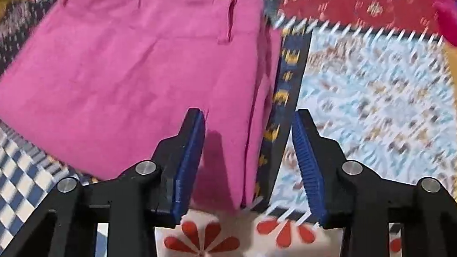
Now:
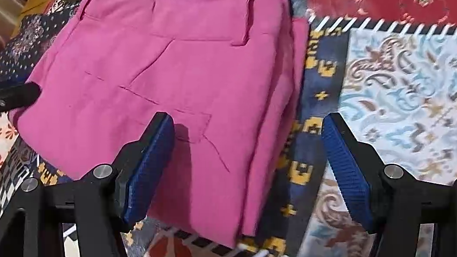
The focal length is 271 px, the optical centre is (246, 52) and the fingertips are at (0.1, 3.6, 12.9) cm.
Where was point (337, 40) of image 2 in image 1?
[302, 37]
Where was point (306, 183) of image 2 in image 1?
[275, 139]
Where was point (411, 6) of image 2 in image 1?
[364, 14]
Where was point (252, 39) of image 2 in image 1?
[237, 38]
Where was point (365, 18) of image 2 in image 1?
[325, 21]
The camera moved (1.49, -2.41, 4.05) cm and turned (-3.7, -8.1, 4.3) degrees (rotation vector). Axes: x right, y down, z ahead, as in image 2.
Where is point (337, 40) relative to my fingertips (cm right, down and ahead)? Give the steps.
Match in image 1: (302, 37)
Lens distortion: small
Without the rotation = (302, 37) rotated by (3.7, 8.1, -4.3) degrees = (342, 13)
Disparity in y = 13 - 40 = -27 px
Pixels from centre = 13 - 52 = -39 px
Depth = (focal length * move down - pixels from centre * move ahead) / disparity = (271 * (-2.41) - (-39) * 4.05) / (-27) = (-653.11 - (-157.95)) / (-27) = -495.16 / (-27) = 18.3 cm
Right of the camera ~ 6.4 cm
Down from the camera ~ -0.8 cm
From the fingertips = (right, down, depth) - fingertips = (6.4, -0.8, 18.3) - (0.1, 3.6, 12.9) = (6.3, -4.4, 5.4) cm
Between the fingers? no
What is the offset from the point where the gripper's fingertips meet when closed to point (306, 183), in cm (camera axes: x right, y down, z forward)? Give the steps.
Match in image 1: (275, 139)
Lens distortion: too large to triangulate
Depth ~ 12.3 cm
Right of the camera ~ 3.0 cm
Down from the camera ~ 6.6 cm
From the fingertips = (right, down, depth) - fingertips = (3.0, 6.6, 12.3) - (0.1, 3.6, 12.9) = (2.9, 3.0, -0.6) cm
Between the fingers? no
